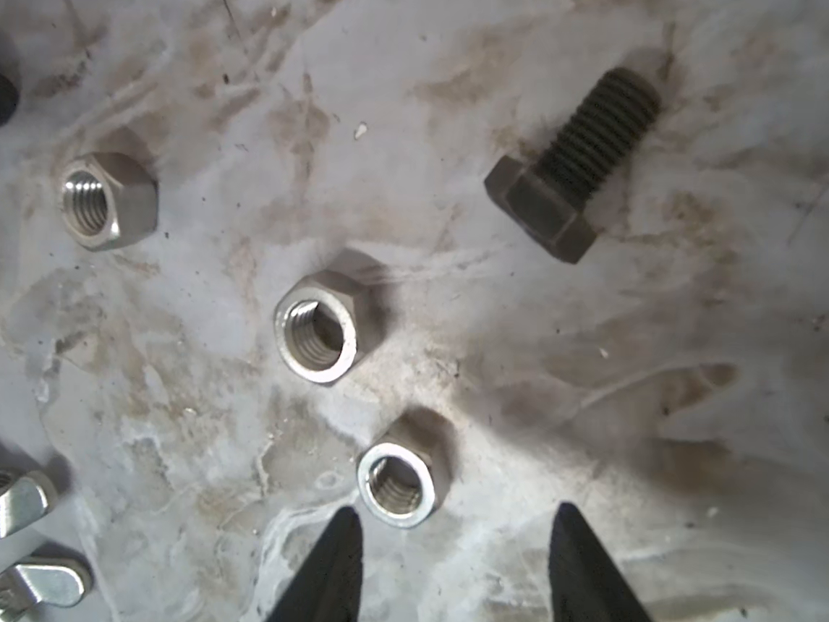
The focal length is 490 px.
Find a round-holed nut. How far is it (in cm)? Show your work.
Location: (108, 195)
Edge pixels: (59, 201), (157, 201)
Span in the image = 157 - 59 = 98 px
Actual span ~ 2.7 cm
Distance = focal length * actual span / span in the image = 490 * 2.7 / 98 = 13.5 cm
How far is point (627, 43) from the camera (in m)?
0.100
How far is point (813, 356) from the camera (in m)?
0.098
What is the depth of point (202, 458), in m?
0.152
